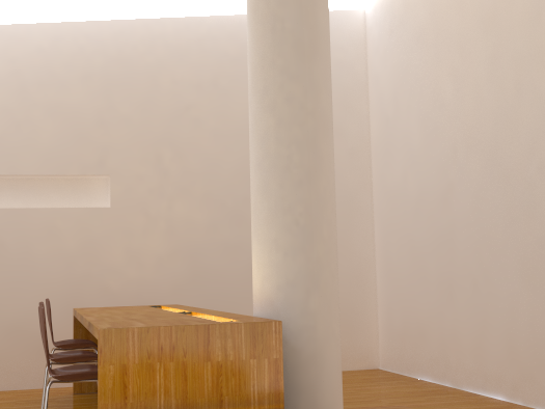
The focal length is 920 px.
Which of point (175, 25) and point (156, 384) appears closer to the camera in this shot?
point (156, 384)

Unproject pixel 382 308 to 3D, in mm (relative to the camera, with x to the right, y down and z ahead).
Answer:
(923, 870, 7764)

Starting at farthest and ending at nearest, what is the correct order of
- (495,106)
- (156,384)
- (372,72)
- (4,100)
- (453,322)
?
(372,72) > (4,100) > (453,322) > (495,106) > (156,384)

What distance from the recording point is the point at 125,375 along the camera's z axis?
3.76 metres

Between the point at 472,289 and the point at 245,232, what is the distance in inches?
87.2

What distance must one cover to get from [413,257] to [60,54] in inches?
128

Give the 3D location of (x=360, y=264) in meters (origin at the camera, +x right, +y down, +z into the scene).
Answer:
(0.75, 0.51, 7.88)

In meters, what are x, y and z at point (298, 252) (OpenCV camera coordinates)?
(0.12, 0.23, 4.41)

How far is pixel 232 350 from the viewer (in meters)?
3.87

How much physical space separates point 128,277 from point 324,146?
332 centimetres

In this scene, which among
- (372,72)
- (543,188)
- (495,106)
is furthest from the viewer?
(372,72)

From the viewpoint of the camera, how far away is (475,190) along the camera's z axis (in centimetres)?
604

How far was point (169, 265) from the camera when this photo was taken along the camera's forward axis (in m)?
7.49

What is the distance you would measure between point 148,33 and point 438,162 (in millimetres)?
2679

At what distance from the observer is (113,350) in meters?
3.75

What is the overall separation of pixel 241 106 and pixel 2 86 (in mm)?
1926

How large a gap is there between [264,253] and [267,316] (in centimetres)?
30

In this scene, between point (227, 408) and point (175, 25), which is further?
point (175, 25)

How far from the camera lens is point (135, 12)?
25.3ft

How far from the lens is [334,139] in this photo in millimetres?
7911

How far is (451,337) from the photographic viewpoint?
6.46 metres

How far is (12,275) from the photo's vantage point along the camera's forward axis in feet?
23.6

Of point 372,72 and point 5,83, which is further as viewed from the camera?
point 372,72
